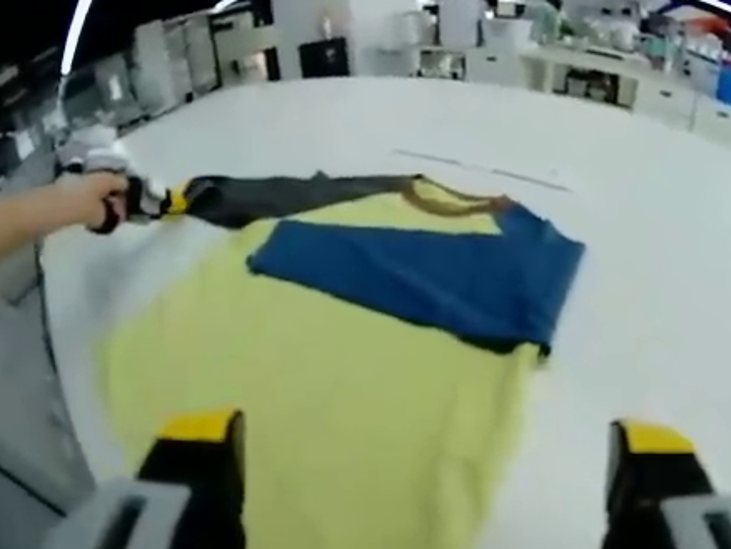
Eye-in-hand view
By my estimate, the point at [279, 371] is 9.9 inches from the camera.
The camera sees the yellow garment near [331, 379] at a depth of 9.5 inches.
The estimated distance from the dark grey sleeve near [272, 192] to the yellow garment near [331, 379] is 12.4 inches.
The white table near [690, 277] and the point at [444, 14] sit about 98.2 inches from each other.
Between the white table near [690, 277] and the dark grey sleeve near [272, 192], the object deeper in the scene is the dark grey sleeve.
